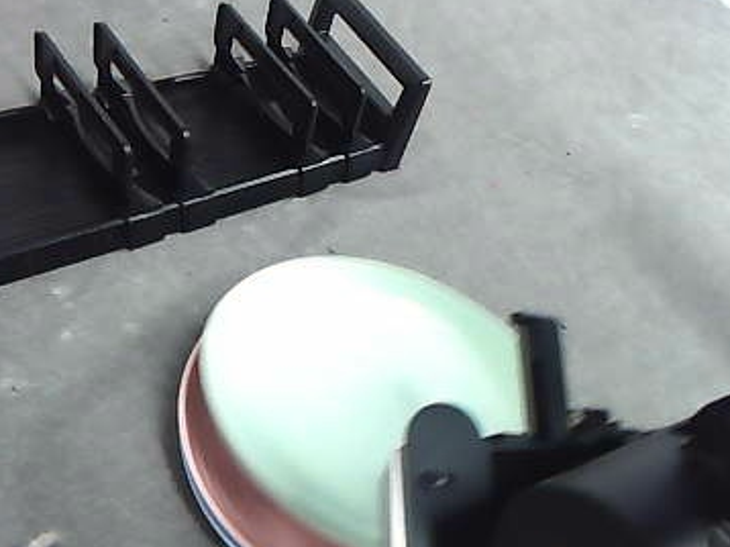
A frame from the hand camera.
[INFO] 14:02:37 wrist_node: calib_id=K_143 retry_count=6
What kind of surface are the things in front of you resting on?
They are on a plain grey surface with a few small marks.
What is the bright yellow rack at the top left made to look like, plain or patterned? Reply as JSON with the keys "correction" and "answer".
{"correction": "The rack is black, not bright yellow.", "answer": "It looks plain."}
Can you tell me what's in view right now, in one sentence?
A black gripper is at a pale green plate that sits tilted over a pinkish-red one, with a black rack with upright dividers behind them on a grey surface.
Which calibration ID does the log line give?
The calibration ID is K_143.
Please tell me the depth of pixel (694, 482) as seen from the camera.
0.210 m.
depth from camera for the long rack at (64, 182)
0.575 m.
